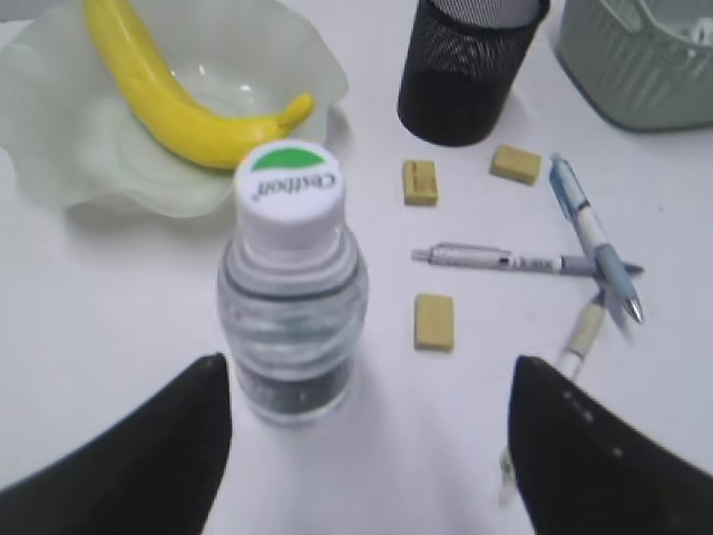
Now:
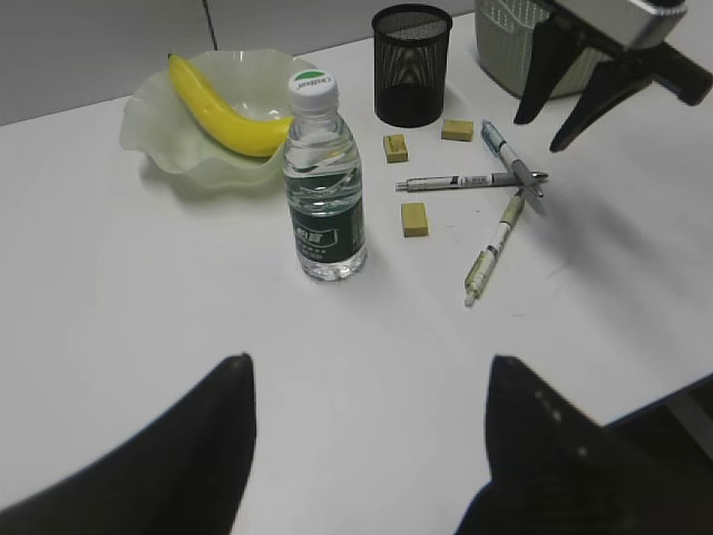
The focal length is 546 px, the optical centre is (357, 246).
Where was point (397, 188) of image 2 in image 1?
[414, 256]
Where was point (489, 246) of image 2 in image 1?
hidden
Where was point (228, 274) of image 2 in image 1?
[126, 393]
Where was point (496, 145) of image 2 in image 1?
[572, 204]
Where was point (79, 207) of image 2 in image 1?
out of view
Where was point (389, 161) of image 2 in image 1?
[407, 202]
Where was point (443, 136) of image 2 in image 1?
[494, 171]
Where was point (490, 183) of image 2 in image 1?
[558, 270]
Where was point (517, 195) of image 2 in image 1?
[596, 303]
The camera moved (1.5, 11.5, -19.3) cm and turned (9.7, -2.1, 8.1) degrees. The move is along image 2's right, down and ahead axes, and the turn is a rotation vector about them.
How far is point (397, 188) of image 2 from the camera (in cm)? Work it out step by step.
Same point in image 1: (414, 256)
Lens distortion: small
Without the rotation = (414, 256) rotated by (-9.7, 2.1, -8.1) degrees = (443, 340)
Parallax in y = 340 − 188 = 152 px
Pixels from centre = 340 − 246 = 94 px
Depth = (focal length × move down − pixels from centre × move ahead) ÷ parallax = (546 × 11.5 − 94 × (-19.3)) ÷ 152 = (6279 − (-1814.2)) ÷ 152 = 8093.2 ÷ 152 = 53.2 cm
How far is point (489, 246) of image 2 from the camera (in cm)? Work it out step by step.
Same point in image 1: hidden, so can't triangulate
Estimated depth ≈ 46.5 cm
